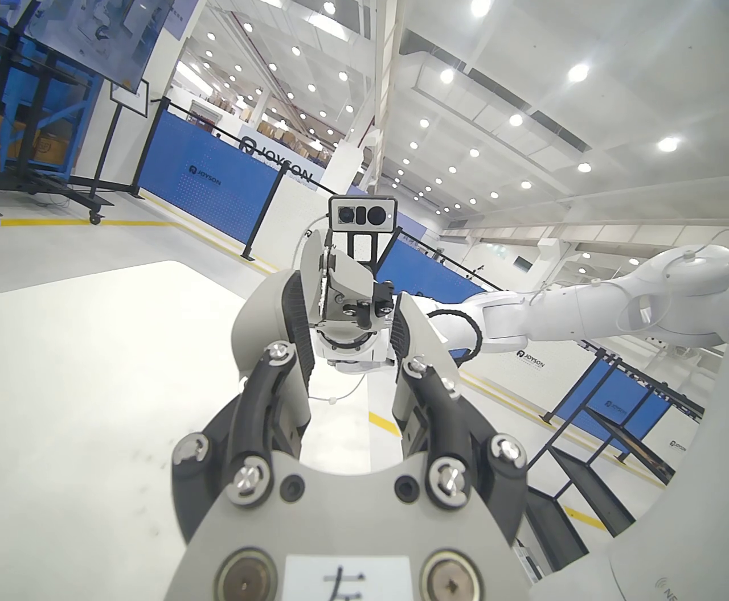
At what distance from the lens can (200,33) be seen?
4744 mm

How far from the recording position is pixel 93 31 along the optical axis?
1471 mm

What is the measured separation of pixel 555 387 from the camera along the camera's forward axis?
3667 mm

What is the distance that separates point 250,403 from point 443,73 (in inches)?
186.58

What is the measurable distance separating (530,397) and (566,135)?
358.7cm

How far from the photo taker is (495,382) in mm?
3742

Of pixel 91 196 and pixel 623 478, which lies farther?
pixel 623 478

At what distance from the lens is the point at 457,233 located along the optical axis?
6193 millimetres

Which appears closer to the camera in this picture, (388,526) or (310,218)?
(388,526)

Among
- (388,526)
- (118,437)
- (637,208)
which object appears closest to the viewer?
(388,526)

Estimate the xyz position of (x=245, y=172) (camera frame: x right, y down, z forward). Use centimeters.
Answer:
(-127.3, -150.3, 311.9)

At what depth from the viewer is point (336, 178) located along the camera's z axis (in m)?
4.816

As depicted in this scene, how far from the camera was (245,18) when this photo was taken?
4156 millimetres

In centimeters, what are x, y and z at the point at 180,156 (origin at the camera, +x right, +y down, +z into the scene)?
(-203.7, -169.9, 306.8)

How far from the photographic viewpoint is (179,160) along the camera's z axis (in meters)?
3.080

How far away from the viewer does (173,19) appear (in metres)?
2.443

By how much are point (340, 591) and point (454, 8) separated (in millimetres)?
4025

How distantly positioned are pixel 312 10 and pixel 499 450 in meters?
5.141

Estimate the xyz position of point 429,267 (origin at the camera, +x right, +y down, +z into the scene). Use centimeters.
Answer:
(91.6, -42.1, 332.6)

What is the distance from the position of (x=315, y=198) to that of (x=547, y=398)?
13.518 feet

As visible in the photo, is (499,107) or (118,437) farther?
(499,107)

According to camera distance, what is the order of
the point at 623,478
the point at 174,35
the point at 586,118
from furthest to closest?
the point at 623,478, the point at 586,118, the point at 174,35

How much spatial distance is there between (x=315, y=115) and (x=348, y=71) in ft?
5.102
